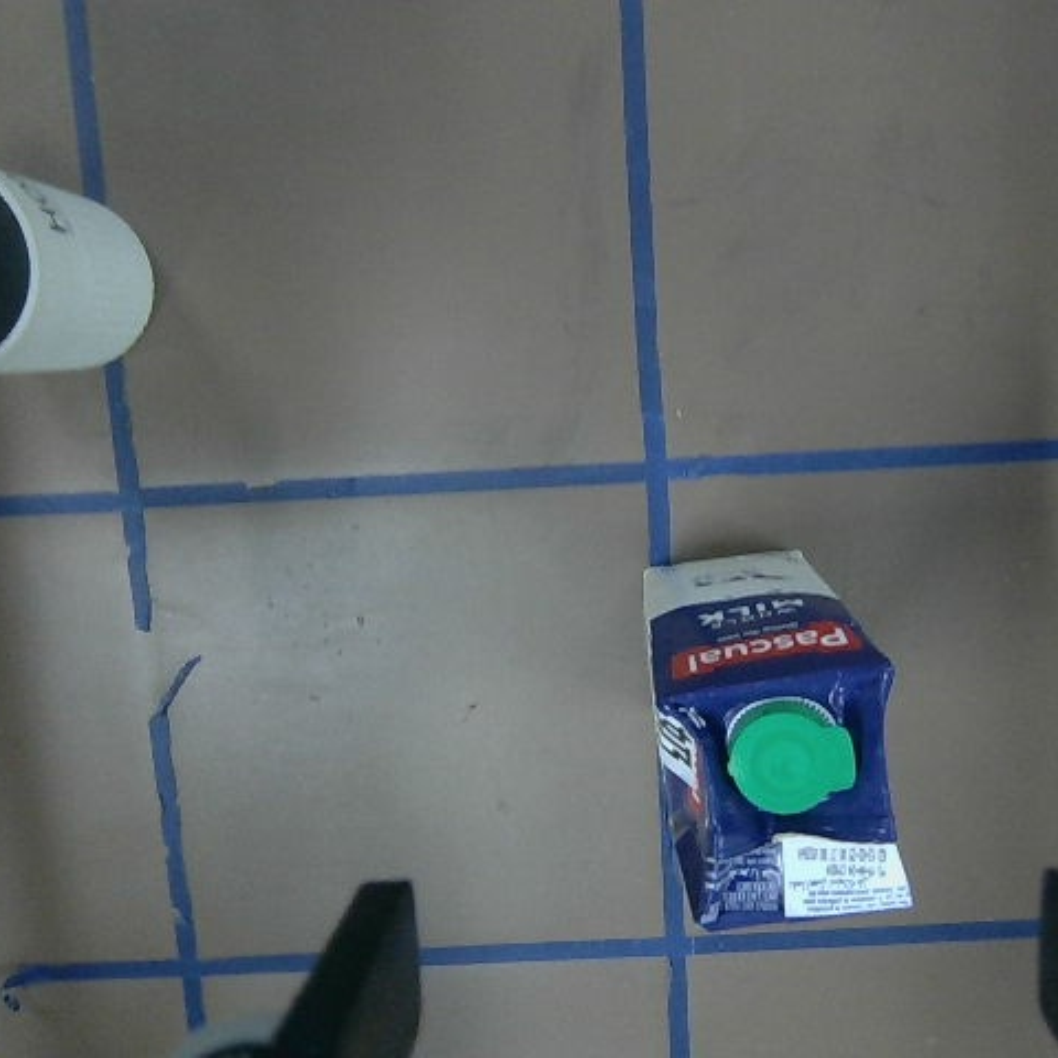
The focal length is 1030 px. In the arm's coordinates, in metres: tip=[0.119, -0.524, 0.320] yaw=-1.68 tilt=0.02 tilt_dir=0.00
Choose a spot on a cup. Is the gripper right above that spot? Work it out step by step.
Cup: at (40, 270)
Where the gripper would land: (688, 675)
Gap right in the picture ~ -0.229 m
Gap up in the picture ~ 0.138 m
Picture right, in the arm's axes = (cos(yaw), sin(yaw)) = (cos(-1.68), sin(-1.68)) = (-0.109, -0.994)
Picture up, in the arm's axes = (-sin(yaw), cos(yaw)) = (0.994, -0.109)
Move = gap right * picture right + gap up * picture up = -0.229 * (-0.109, -0.994) + 0.138 * (0.994, -0.109) = (0.162, 0.213) m
New position = tip + move = (0.119, -0.524) + (0.162, 0.213) = (0.281, -0.311) m
Length of the move = sqrt(0.162**2 + 0.213**2) = 0.268 m
Lined up (within 0.02 m)? 0.268 >= 0.02, so no
